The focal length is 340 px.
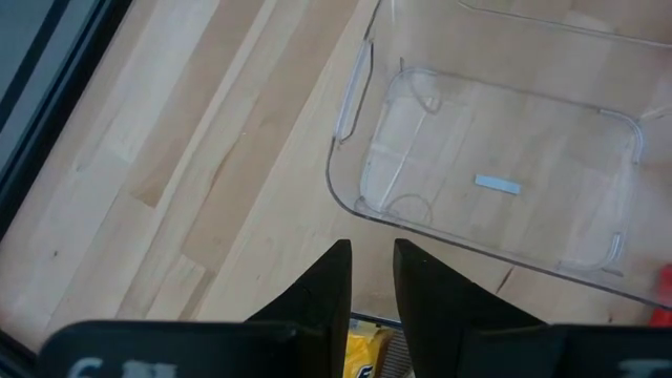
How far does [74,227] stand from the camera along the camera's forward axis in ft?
1.178

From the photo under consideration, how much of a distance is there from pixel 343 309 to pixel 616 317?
1.069 ft

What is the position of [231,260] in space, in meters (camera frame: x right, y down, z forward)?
(-0.106, 0.067, 0.333)

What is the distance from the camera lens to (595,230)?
0.968 ft

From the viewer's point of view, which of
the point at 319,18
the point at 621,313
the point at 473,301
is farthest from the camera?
the point at 319,18

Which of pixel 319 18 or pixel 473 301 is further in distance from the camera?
pixel 319 18

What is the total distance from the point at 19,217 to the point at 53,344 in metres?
0.461

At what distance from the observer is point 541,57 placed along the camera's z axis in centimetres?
31.8

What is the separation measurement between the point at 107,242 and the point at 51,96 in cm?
17.0

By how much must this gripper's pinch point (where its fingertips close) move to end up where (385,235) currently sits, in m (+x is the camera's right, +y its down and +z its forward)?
(0.033, 0.021, 0.207)

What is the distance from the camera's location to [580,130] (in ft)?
1.004

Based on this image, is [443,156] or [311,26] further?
[311,26]

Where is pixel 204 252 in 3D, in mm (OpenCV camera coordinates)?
(-134, 60, 337)

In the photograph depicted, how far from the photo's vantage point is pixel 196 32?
0.366 m

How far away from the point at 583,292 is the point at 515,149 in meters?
0.137

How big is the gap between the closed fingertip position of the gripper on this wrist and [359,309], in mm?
221

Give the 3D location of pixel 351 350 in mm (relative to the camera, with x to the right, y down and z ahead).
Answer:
(8, 98, 210)

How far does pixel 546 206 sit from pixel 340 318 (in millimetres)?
296

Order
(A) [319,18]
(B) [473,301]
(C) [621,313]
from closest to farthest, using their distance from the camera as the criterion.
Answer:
(B) [473,301]
(C) [621,313]
(A) [319,18]

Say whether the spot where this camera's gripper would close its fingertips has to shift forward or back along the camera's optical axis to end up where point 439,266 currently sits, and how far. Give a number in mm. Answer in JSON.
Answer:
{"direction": "back", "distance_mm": 25}

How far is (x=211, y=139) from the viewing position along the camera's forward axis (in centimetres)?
35.0

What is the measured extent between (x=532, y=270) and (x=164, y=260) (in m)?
0.351

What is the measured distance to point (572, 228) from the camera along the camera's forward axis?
0.976 ft

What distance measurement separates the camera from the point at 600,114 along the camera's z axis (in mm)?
305

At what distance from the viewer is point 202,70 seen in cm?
36.0

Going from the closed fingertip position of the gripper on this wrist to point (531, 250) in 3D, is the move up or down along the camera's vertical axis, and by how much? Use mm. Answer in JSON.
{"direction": "down", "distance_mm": 32}

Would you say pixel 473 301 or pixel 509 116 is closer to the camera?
pixel 473 301
